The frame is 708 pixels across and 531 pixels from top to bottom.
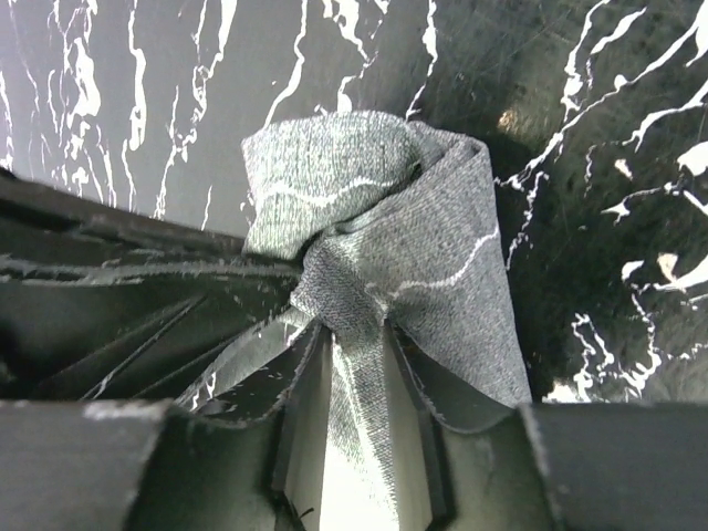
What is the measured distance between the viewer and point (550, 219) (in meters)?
0.12

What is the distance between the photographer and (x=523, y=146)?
12.2 cm

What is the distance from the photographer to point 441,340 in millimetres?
118

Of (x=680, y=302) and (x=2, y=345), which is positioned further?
(x=680, y=302)

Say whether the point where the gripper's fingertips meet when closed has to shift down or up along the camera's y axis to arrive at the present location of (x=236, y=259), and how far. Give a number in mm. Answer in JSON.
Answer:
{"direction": "up", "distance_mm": 22}

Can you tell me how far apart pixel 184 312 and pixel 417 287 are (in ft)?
0.20

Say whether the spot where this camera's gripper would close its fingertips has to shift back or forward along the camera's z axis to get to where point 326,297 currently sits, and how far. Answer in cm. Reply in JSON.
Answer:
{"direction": "back", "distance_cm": 2.3}

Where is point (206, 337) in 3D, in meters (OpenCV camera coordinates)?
(-0.043, 0.019, 0.121)

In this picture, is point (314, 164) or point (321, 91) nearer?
point (314, 164)

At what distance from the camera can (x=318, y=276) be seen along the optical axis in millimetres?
124

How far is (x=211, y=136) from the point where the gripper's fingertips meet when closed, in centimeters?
11.4

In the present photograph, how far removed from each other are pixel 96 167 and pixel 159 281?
21.7 centimetres

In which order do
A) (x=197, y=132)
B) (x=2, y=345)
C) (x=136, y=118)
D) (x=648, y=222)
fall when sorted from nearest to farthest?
(x=2, y=345) < (x=648, y=222) < (x=197, y=132) < (x=136, y=118)

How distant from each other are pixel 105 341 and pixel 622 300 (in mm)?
133

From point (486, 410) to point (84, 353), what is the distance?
8.8 centimetres

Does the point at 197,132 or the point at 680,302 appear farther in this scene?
the point at 197,132

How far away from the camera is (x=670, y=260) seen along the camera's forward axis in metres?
0.11

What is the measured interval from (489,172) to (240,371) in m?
0.17

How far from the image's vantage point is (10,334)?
86 millimetres

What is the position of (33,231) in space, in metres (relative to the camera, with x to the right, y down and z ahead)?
(-0.075, -0.009, 0.098)

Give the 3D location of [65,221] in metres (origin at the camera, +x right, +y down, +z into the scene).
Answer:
(-0.071, -0.012, 0.104)

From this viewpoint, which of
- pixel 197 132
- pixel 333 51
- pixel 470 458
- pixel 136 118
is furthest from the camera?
pixel 136 118

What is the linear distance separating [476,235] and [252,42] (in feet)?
0.40

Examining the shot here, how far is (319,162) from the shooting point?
114 mm

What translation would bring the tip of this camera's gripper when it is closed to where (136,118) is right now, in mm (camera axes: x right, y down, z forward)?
(-117, -100, 80)

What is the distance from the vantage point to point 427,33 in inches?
5.06

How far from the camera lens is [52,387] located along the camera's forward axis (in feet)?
0.33
